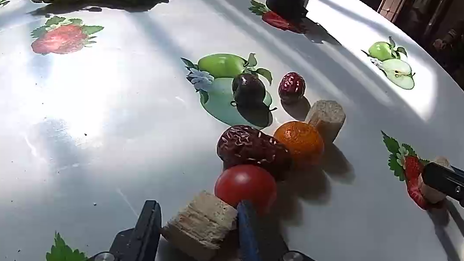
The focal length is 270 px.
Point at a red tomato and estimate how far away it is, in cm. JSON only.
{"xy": [246, 188], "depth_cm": 12.8}
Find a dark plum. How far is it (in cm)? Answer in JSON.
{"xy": [249, 89], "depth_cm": 18.5}
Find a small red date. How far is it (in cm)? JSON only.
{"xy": [291, 88], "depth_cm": 19.7}
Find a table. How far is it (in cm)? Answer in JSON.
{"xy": [96, 123], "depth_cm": 16.7}
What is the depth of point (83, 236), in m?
0.122
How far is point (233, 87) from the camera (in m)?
0.197
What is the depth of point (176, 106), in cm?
18.7
